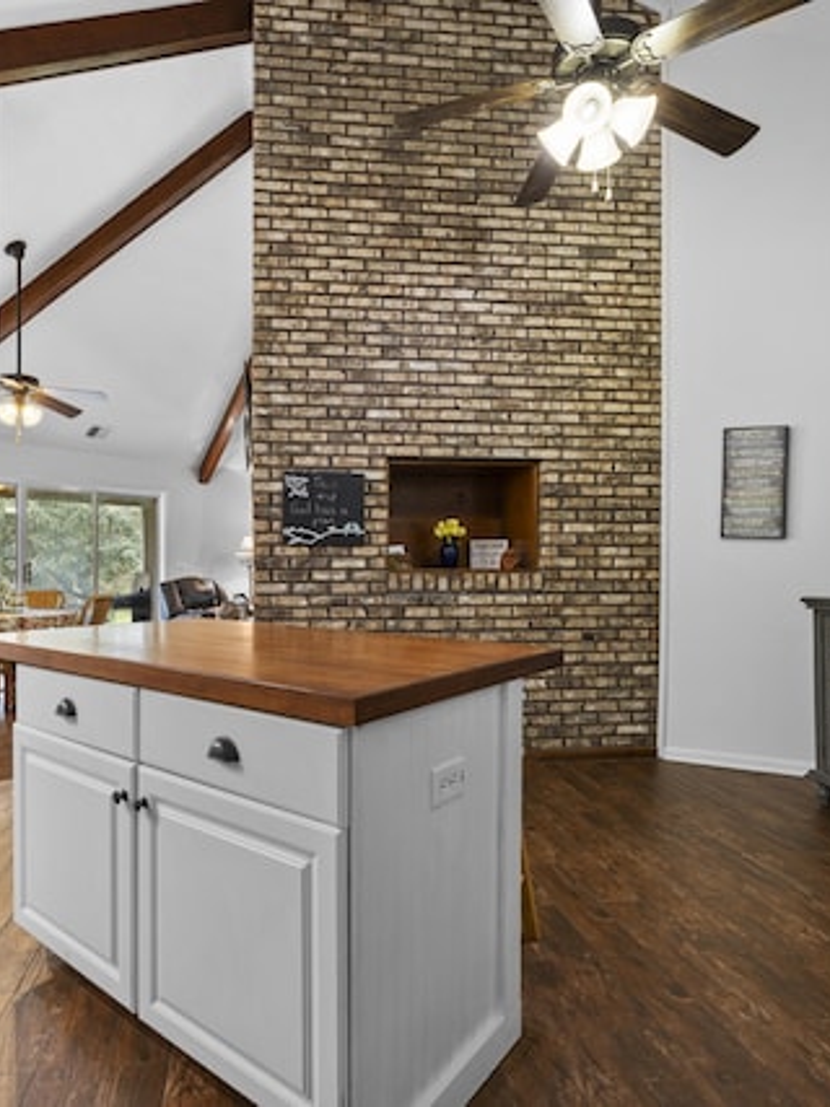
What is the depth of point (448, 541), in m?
4.33
